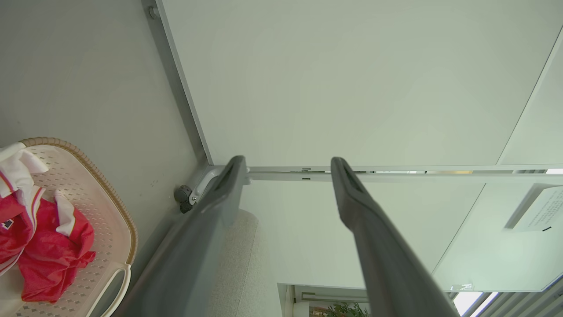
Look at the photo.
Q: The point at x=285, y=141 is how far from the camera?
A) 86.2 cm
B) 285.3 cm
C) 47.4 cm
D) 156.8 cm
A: A
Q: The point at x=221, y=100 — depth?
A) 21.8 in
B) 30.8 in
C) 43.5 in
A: B
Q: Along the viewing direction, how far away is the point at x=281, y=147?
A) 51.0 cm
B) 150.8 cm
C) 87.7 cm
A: C
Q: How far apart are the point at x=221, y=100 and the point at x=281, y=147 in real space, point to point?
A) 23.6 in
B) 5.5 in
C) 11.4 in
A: C
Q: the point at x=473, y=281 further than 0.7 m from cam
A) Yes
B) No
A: A
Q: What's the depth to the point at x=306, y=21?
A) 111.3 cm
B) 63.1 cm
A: B
